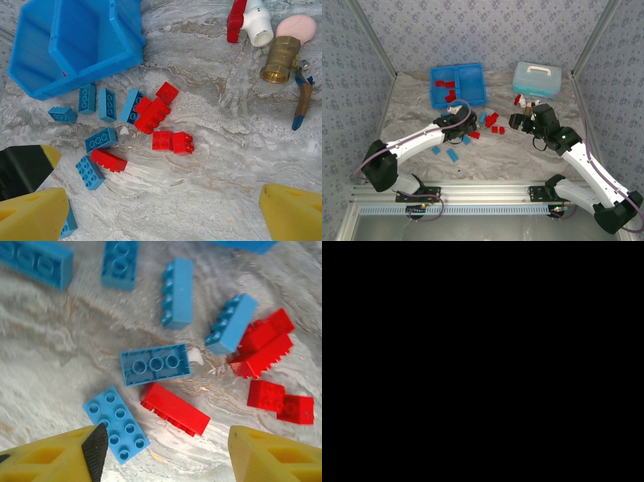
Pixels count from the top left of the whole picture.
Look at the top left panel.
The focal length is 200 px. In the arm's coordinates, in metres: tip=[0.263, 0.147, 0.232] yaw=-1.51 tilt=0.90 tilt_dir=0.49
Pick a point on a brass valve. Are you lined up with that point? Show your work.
Brass valve: pixel (280, 60)
Where the gripper would land if it went straight down: (234, 191)
Error right in the image: about 0.087 m
Error up in the image: about 0.166 m
Image right, in the arm's axes = (cos(yaw), sin(yaw)) = (cos(-1.51), sin(-1.51)) = (0.061, -0.998)
Image up, in the arm's axes = (-sin(yaw), cos(yaw)) = (0.998, 0.061)
Move = error right * image right + error up * image up = 0.087 * (0.061, -0.998) + 0.166 * (0.998, 0.061) = (0.171, -0.077) m
Goal = tip + move = (0.263, 0.147) + (0.171, -0.077) = (0.434, 0.070) m
Length of the move = sqrt(0.171^2 + (-0.077)^2) = 0.188 m
Lined up (within 0.02 m)? 0.188 >= 0.02, so no
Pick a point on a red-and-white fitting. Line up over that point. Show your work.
Red-and-white fitting: pixel (246, 20)
Where the gripper would land if it went straight down: (234, 191)
Error right in the image: about 0.058 m
Error up in the image: about 0.246 m
Image right, in the arm's axes = (cos(yaw), sin(yaw)) = (cos(-1.51), sin(-1.51)) = (0.061, -0.998)
Image up, in the arm's axes = (-sin(yaw), cos(yaw)) = (0.998, 0.061)
Move = error right * image right + error up * image up = 0.058 * (0.061, -0.998) + 0.246 * (0.998, 0.061) = (0.249, -0.043) m
Goal = tip + move = (0.263, 0.147) + (0.249, -0.043) = (0.512, 0.104) m
Length of the move = sqrt(0.249^2 + (-0.043)^2) = 0.253 m
Already lined up (within 0.02 m)? 0.253 >= 0.02, so no
